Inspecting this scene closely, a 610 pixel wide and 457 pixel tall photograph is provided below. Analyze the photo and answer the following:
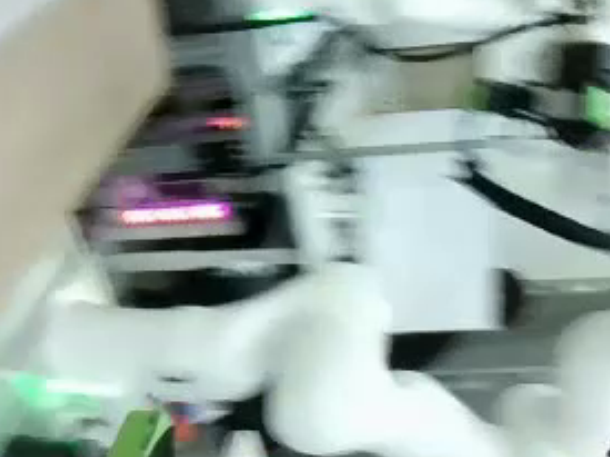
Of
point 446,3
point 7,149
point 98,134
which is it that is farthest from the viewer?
point 446,3

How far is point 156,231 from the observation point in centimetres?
265.4

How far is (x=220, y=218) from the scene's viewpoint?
8.441ft

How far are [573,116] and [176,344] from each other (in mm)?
528

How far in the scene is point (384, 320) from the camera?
0.94 m

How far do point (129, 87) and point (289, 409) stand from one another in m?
0.40

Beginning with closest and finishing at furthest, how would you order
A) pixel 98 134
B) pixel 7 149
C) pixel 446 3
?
1. pixel 7 149
2. pixel 98 134
3. pixel 446 3

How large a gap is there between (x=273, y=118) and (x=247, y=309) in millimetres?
1100

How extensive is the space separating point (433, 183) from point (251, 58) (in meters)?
0.56

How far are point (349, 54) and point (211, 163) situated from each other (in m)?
0.46

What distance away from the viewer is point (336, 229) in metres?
2.18

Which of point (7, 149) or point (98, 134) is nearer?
point (7, 149)

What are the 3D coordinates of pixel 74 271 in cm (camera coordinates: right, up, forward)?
(-29.9, -5.5, 101.3)

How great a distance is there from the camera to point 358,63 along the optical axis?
209.6cm

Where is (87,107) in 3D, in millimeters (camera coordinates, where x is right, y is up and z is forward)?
(-216, 119, 772)

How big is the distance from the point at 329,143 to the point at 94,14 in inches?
50.49

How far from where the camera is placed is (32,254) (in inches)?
26.43

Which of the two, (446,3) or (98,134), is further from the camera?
(446,3)

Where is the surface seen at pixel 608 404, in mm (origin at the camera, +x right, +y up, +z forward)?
(356, -208, 885)

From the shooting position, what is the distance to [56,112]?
0.71m

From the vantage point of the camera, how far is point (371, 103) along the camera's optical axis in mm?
2123

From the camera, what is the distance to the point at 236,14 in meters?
1.76
